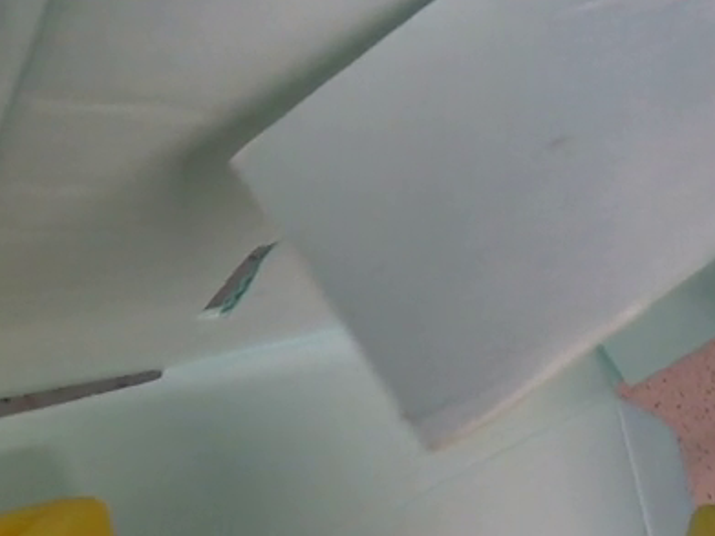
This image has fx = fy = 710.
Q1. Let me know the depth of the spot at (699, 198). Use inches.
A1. 2.6 in.

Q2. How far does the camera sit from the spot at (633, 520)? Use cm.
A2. 21.8 cm.

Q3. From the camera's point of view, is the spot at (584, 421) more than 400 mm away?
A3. No.

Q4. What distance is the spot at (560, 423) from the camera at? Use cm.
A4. 21.2 cm.

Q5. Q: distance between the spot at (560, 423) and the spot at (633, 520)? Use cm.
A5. 4.1 cm.

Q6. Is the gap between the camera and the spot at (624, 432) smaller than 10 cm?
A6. No.

